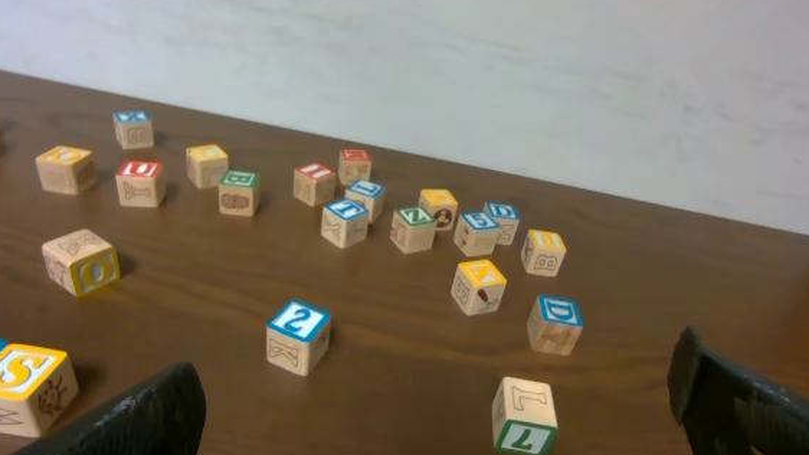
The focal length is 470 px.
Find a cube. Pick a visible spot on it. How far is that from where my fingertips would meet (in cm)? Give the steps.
Where the fingertips would meet: at (427, 398), depth ≈ 9.5 cm
Cube: at (300, 324), depth ≈ 28.7 cm
Forward = object depth − fingertip depth = 28.7 − 9.5 = 19.2 cm
Right of the fingertips ≈ -7.9 cm
Down from the fingertips ≈ 2.5 cm
Total distance = √(forward² + right² + down²) = √(19.2² + (-7.9)² + 2.5²) = 20.9 cm
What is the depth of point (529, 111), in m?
0.577
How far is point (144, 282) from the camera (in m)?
0.334
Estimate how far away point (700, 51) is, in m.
0.529
